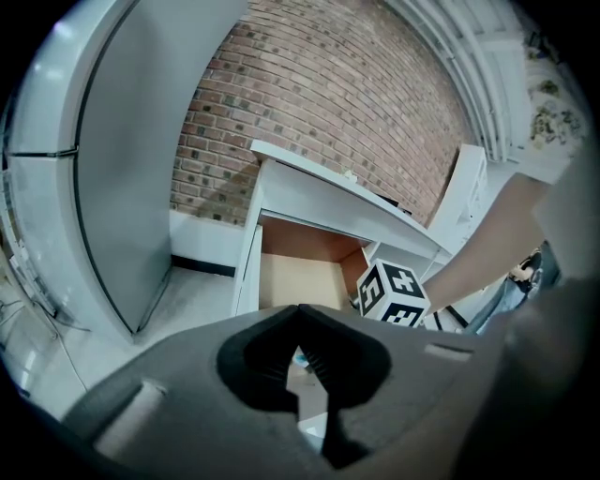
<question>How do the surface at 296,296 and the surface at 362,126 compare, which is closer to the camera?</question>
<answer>the surface at 296,296</answer>
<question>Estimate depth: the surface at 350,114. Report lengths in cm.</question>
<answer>about 63.6 cm</answer>
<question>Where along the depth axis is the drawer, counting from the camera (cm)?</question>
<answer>about 35.5 cm</answer>
